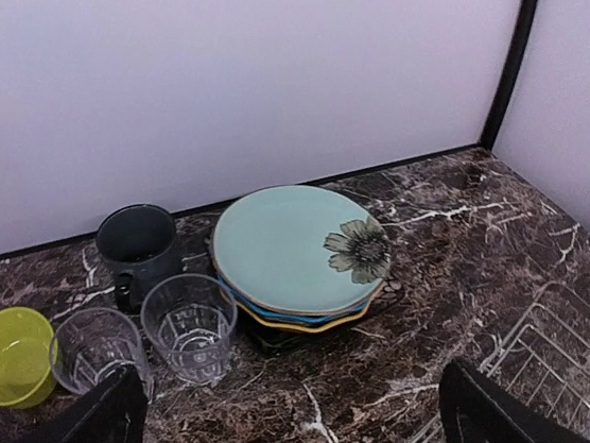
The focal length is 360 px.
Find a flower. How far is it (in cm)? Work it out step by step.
Position in the image: (363, 253)
Opposite edges: (329, 260), (389, 243)
Size in pixels = √((389 − 329)² + (260 − 243)²) = 62 px
Physical size ≈ 7.2 cm
Depth = focal length × physical size / size in pixels = 360 × 7.2 / 62 = 41.8 cm
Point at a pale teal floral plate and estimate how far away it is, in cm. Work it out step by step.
Position in the image: (297, 248)
Opposite edges: (212, 250), (388, 250)
Size in pixels = 388 − 212 = 176 px
Physical size ≈ 19.2 cm
Depth = focal length × physical size / size in pixels = 360 × 19.2 / 176 = 39.3 cm
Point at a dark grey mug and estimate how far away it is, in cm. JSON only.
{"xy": [137, 240], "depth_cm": 40.6}
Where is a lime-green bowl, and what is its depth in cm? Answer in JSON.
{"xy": [7, 368], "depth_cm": 28.0}
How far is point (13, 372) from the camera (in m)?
0.278
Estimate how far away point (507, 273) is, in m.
0.455
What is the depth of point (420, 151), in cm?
72.4
